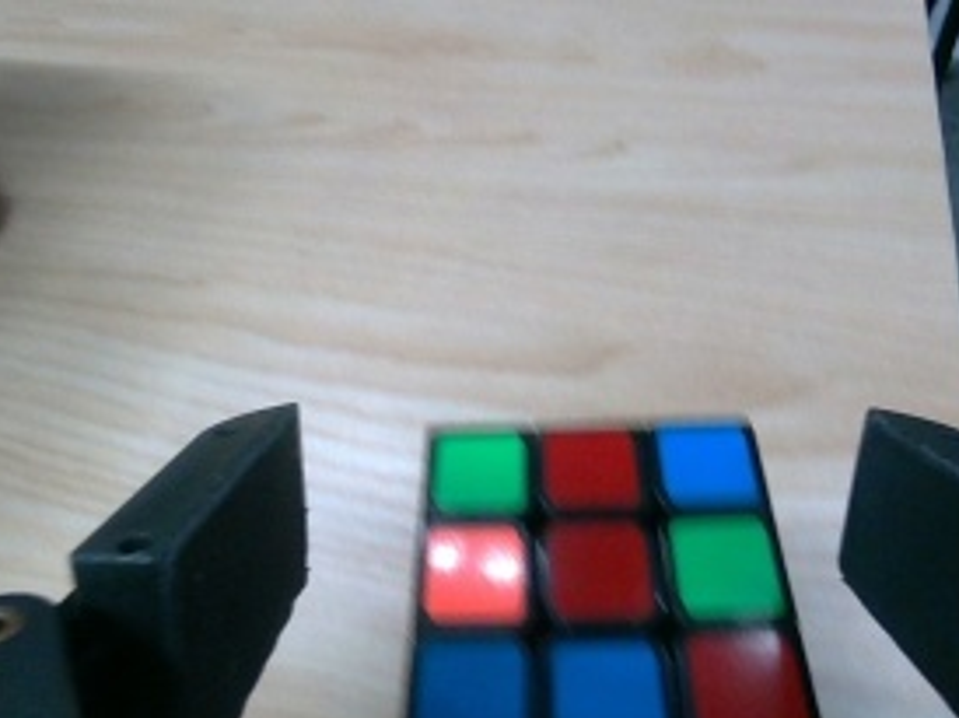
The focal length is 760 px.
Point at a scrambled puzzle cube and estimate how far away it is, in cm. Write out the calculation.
Position in the image: (617, 716)
Endpoints: (414, 628), (796, 628)
Size in the image = 796 - 414 = 382 px
Real size ≈ 5.4 cm
Distance = focal length · real size / size in the image = 760 · 5.4 / 382 = 10.7 cm
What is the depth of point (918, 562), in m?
0.09
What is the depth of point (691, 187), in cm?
25.5
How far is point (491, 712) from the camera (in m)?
0.10
